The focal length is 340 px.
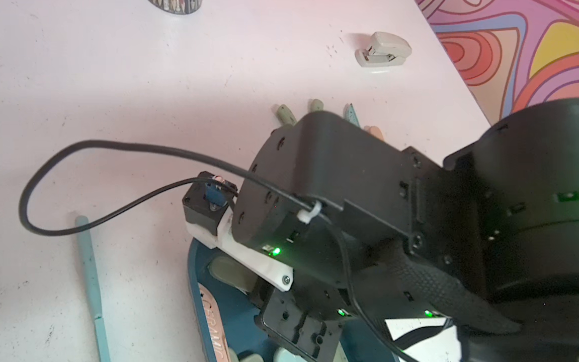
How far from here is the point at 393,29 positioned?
67.0 cm

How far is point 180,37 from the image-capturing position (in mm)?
428

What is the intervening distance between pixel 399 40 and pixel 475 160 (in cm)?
47.5

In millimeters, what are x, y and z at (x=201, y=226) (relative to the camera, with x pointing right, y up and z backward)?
(-62, -30, -230)

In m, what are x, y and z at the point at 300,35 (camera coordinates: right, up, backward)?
(0.014, 0.211, -0.538)

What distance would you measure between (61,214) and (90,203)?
0.025 metres

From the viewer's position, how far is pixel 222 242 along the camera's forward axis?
0.218 metres

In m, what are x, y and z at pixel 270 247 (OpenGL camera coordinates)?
(-0.010, -0.031, -0.165)

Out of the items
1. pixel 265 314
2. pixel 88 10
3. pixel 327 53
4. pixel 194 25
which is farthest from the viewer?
pixel 327 53

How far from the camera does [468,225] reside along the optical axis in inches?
6.09

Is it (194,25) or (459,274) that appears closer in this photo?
(459,274)

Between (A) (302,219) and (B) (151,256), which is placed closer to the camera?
(A) (302,219)

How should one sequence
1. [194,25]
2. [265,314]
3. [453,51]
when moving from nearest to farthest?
[265,314], [194,25], [453,51]

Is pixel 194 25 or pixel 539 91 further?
pixel 539 91

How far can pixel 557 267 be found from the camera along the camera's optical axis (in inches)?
4.82

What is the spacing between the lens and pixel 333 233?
14.9cm

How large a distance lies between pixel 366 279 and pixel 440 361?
1.036 feet

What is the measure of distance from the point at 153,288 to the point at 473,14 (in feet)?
2.569

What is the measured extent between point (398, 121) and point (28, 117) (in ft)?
1.613

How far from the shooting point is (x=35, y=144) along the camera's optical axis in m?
0.295

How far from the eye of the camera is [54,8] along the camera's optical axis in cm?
36.2

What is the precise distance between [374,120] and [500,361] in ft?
1.371

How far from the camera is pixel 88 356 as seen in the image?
25.1cm
